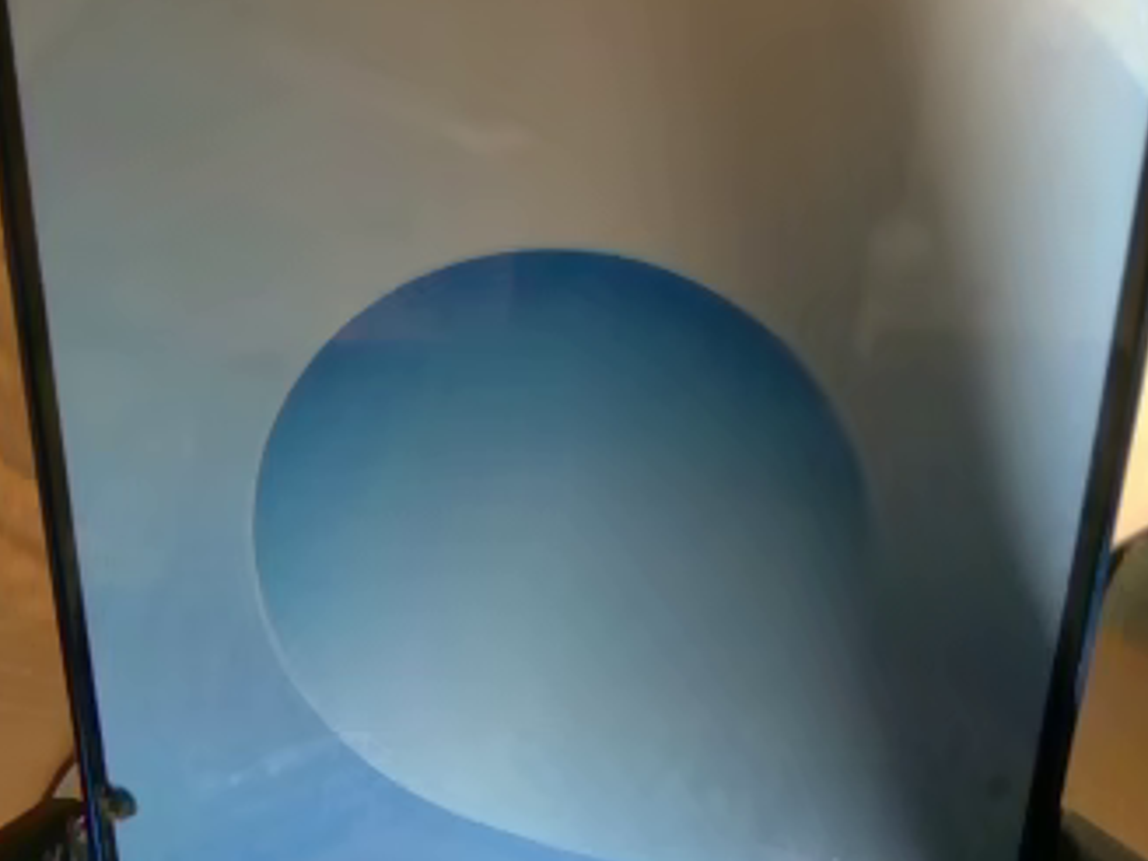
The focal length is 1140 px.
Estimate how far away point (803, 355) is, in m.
0.078
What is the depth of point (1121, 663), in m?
0.910
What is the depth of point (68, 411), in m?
0.081
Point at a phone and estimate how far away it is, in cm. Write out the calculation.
Position in the image: (589, 166)
Opposite edges: (40, 465), (1118, 465)
Size in pixels = 1118 − 40 = 1078 px
Actual size ≈ 7.7 cm
Depth = focal length × actual size ÷ size in pixels = 1140 × 7.7 ÷ 1078 = 8.1 cm
